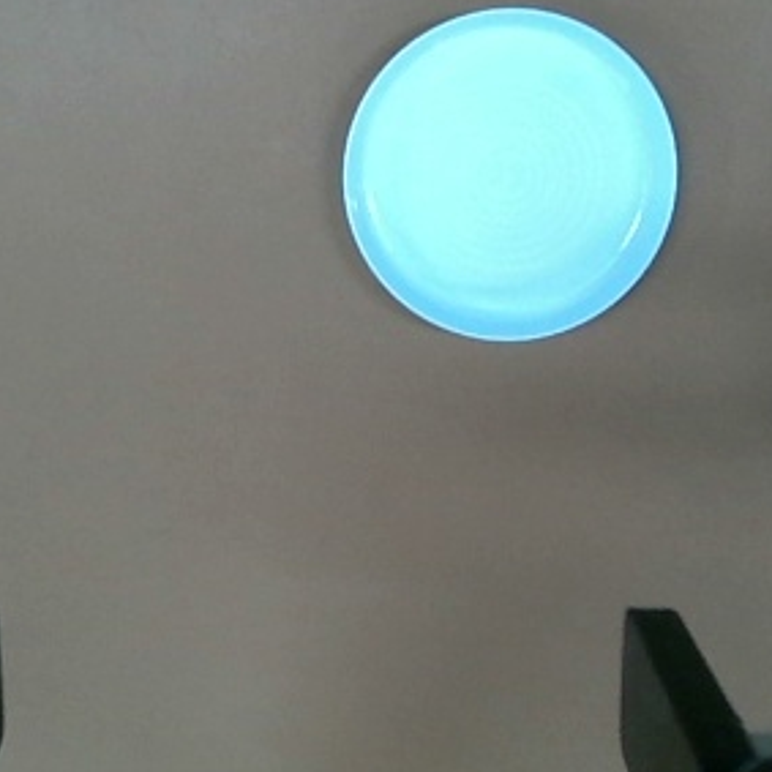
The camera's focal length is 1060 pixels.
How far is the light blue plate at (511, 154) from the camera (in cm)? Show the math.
Real size ≈ 18.6 cm
Opposite edges: (345, 174), (677, 174)
Size in the image = 677 - 345 = 332 px
Depth = focal length · real size / size in the image = 1060 · 18.6 / 332 = 59.4 cm
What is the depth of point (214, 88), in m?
0.61
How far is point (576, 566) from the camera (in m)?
0.64
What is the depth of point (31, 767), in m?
0.68
